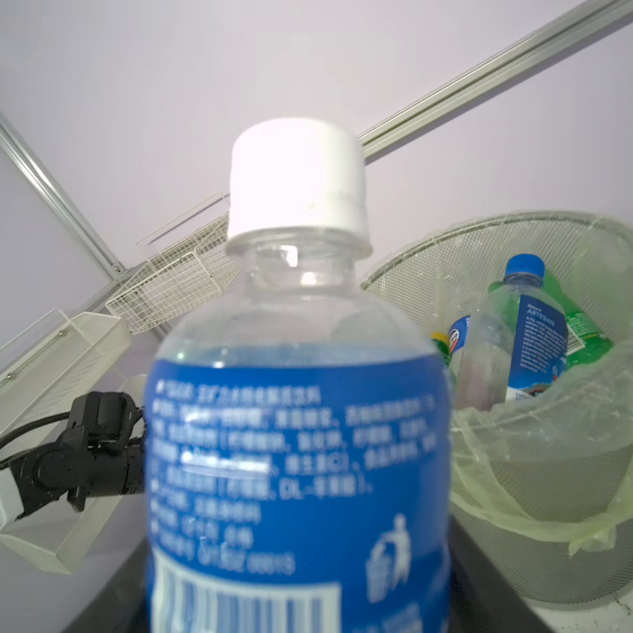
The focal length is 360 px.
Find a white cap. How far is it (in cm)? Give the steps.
Location: (285, 163)
Edge pixels: (299, 227), (308, 118)
Apparent size = sqrt((308 - 299)^2 + (227 - 118)^2) = 109 px
Physical size ≈ 2.1 cm
Depth = focal length * physical size / apparent size = 360 * 2.1 / 109 = 6.9 cm
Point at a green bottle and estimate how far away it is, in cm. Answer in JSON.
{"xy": [587, 341], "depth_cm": 29.7}
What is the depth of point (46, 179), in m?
0.763
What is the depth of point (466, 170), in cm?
54.9
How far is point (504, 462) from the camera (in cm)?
22.2
